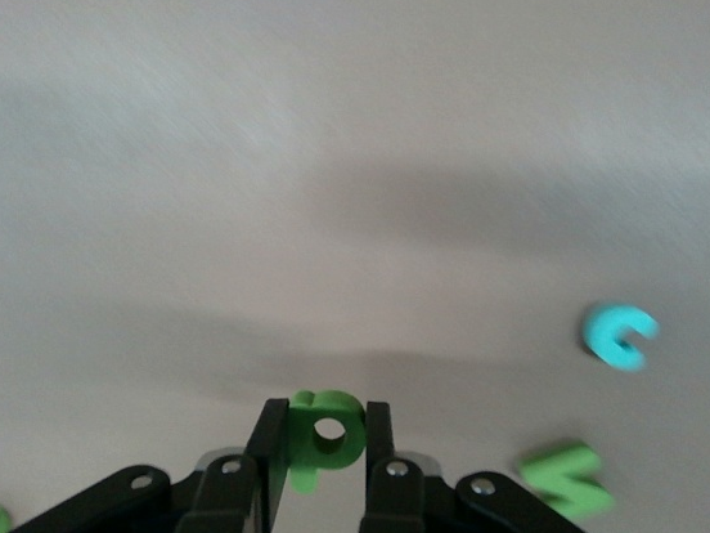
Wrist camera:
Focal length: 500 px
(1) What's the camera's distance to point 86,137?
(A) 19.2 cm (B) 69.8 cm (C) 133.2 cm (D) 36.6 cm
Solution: (A)
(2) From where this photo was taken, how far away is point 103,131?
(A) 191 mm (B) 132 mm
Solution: (A)
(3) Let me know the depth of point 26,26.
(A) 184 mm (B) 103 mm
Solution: (A)
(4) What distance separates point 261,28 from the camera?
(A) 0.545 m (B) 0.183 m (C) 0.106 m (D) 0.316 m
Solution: (B)
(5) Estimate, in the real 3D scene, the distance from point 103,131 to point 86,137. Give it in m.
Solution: 0.007 m
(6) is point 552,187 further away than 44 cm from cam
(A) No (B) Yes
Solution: (A)
